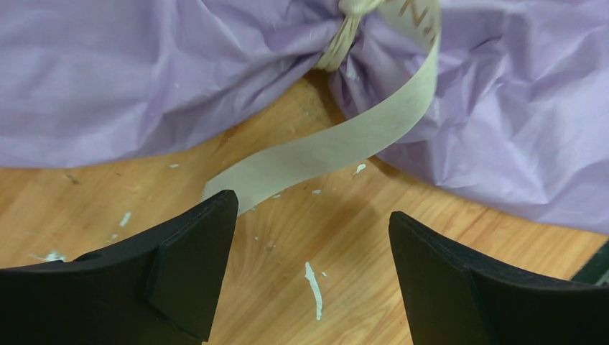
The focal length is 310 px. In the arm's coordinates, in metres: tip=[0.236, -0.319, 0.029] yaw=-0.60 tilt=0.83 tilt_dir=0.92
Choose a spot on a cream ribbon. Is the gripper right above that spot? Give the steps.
Cream ribbon: pixel (309, 157)
Where the gripper would land: (307, 209)
Offset right in the image: about -0.001 m
Offset up in the image: about 0.027 m
Image right, in the arm's axes = (cos(yaw), sin(yaw)) = (cos(-0.60), sin(-0.60)) = (0.825, -0.565)
Image up, in the arm's axes = (-sin(yaw), cos(yaw)) = (0.565, 0.825)
Move = offset right * image right + offset up * image up = -0.001 * (0.825, -0.565) + 0.027 * (0.565, 0.825) = (0.014, 0.023) m
Goal = tip + move = (0.236, -0.319) + (0.014, 0.023) = (0.250, -0.296) m
Distance to move = sqrt(0.014^2 + 0.023^2) = 0.027 m
Lined up (within 0.02 m)? 0.027 >= 0.02, so no
